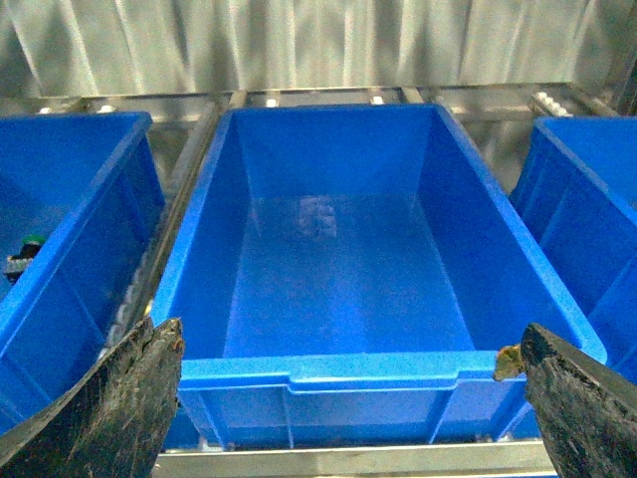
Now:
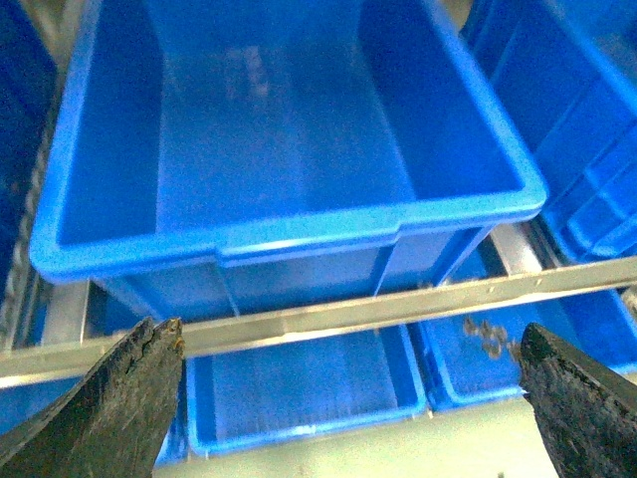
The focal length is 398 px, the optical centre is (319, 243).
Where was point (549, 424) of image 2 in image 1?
on the gripper
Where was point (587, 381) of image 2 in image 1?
on the gripper
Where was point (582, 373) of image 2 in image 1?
on the gripper
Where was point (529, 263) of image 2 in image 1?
hidden
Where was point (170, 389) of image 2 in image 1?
on the gripper
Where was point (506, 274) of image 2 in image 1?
hidden
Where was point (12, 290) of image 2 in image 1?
hidden
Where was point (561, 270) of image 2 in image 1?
hidden
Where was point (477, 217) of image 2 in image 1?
hidden
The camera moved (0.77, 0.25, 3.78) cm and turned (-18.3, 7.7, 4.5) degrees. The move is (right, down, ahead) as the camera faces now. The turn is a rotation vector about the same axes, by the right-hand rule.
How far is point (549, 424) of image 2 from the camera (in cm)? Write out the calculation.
In image 1: it moves with the camera, so can't triangulate
Estimated depth ~ 8.7 cm
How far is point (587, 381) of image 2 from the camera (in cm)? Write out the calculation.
In image 1: it moves with the camera, so can't triangulate
Estimated depth ~ 7.7 cm
